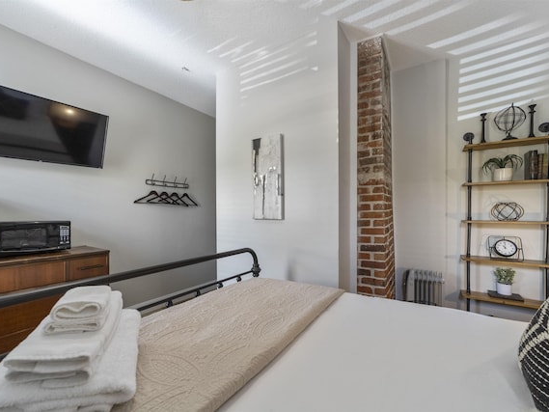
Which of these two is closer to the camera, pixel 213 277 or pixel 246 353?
pixel 246 353

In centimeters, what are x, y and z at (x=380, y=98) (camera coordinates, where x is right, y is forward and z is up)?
(88, 206, 89)

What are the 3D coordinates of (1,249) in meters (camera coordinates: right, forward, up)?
(-1.83, 1.75, -0.29)

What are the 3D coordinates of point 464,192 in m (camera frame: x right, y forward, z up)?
(1.80, 2.33, 0.13)

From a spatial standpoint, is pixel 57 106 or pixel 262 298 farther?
pixel 57 106

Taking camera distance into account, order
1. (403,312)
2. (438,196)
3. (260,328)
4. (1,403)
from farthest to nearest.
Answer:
(438,196) > (403,312) > (260,328) > (1,403)

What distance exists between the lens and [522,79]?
2114 mm

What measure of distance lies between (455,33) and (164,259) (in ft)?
12.2

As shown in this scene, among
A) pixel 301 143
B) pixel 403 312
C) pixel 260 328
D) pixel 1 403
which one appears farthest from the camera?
pixel 301 143

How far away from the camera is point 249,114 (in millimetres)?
2346

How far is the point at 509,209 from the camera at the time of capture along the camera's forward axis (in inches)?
84.5

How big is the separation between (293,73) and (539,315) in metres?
2.09

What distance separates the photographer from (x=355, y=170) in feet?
6.97

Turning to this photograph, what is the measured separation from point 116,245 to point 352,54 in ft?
9.66

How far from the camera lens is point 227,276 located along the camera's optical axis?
2509mm

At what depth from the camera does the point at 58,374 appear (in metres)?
0.56

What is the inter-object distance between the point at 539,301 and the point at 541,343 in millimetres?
2098

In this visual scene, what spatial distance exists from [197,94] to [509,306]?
3.87 m

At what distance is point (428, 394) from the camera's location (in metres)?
0.64

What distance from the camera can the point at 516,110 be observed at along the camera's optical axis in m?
2.13

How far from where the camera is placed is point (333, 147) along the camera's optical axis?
1901mm

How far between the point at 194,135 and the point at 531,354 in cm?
371

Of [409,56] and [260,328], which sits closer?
[260,328]
